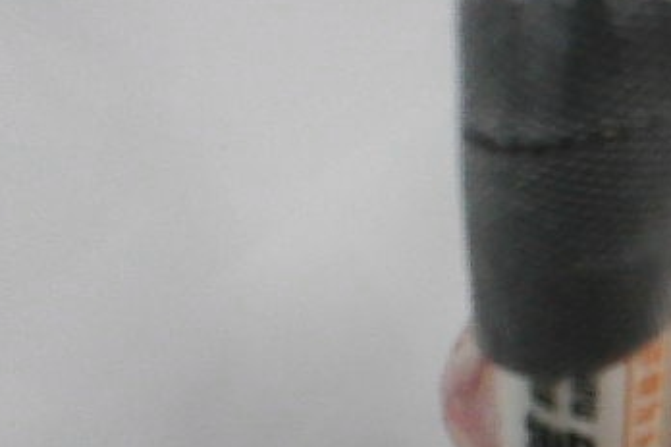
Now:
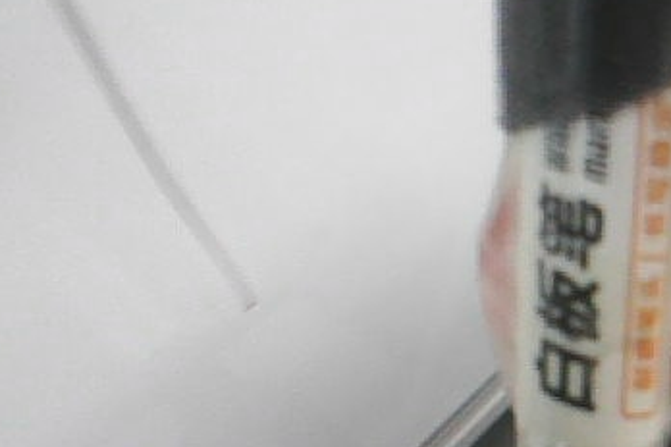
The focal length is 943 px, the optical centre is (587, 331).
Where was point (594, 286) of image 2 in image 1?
moved
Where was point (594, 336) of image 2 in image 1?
moved
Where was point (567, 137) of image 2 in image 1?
moved
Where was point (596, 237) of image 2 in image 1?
moved
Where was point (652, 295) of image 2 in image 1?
moved
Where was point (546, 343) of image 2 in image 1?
moved
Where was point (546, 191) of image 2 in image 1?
moved
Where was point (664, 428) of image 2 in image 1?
moved
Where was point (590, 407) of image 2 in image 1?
moved
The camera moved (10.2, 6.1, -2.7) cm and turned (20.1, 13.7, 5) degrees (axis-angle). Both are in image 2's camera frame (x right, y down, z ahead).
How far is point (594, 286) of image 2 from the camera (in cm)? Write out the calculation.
Match in image 1: it moved, so can't triangulate
Estimated depth ≈ 8.4 cm
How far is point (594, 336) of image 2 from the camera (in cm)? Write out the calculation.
Match in image 1: it moved, so can't triangulate
Estimated depth ≈ 8.7 cm
